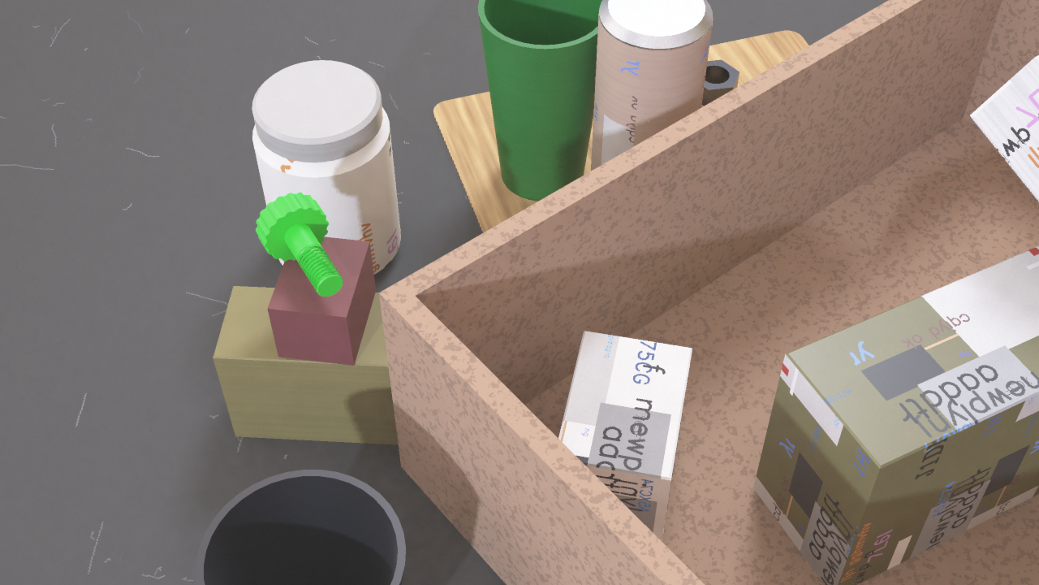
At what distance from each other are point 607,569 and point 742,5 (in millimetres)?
479

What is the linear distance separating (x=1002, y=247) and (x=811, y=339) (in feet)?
0.411

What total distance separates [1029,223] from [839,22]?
7.64 inches

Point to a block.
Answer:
(319, 316)

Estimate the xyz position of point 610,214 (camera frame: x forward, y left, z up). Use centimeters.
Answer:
(56.0, -3.9, 3.4)

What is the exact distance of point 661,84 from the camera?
1.980 feet

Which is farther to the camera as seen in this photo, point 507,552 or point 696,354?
point 696,354

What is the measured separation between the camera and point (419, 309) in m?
0.498

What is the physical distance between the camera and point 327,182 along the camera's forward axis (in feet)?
1.994

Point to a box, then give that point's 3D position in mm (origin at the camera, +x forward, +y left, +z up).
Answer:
(628, 418), at (532, -45, -52)

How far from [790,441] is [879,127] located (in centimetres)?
22.5

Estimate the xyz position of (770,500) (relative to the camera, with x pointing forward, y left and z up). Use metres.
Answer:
(0.569, -0.110, -0.091)

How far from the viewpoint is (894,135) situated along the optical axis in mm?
701

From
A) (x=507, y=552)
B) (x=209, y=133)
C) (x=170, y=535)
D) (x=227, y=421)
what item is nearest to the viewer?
(x=507, y=552)

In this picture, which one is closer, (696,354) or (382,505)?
(382,505)

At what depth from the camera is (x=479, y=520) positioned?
1.776ft

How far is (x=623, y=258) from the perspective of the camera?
59.1 cm

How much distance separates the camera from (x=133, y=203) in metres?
0.710

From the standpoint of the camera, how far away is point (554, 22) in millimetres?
679
